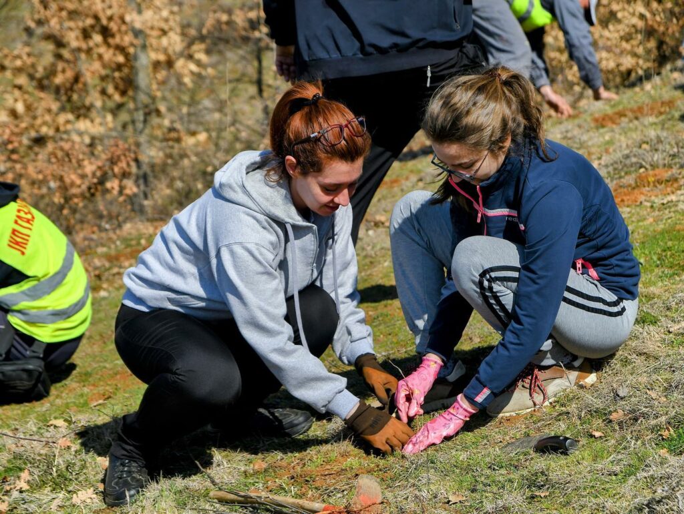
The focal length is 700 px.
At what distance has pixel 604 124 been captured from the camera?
8.16 m

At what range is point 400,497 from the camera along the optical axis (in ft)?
8.22

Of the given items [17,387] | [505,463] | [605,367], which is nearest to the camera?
[505,463]

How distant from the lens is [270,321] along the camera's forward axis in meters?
2.73

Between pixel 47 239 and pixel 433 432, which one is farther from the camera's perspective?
pixel 47 239

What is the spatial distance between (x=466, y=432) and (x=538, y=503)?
65 centimetres

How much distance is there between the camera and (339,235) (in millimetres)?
3166

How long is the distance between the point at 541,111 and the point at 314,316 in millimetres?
1275

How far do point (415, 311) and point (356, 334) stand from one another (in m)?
0.30

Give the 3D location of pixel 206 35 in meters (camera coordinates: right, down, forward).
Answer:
(-3.09, -5.06, 16.11)

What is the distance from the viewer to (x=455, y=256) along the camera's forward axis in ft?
9.27

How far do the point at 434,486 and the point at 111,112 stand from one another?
12492 mm

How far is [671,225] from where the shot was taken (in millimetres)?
4609

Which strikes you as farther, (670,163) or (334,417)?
(670,163)

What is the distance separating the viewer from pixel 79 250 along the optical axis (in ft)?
32.8

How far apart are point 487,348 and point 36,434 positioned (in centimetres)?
243

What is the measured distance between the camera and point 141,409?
9.32ft

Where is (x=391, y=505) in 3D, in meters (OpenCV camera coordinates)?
(0.17, 0.87, 2.47)

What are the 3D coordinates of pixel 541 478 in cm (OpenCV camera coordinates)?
(68, 76, 240)

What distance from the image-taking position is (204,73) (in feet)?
43.4

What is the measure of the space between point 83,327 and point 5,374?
657 millimetres

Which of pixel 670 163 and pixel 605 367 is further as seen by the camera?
pixel 670 163

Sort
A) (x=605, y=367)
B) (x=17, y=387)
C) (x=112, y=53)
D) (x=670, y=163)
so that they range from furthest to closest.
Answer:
(x=112, y=53) > (x=670, y=163) > (x=17, y=387) > (x=605, y=367)
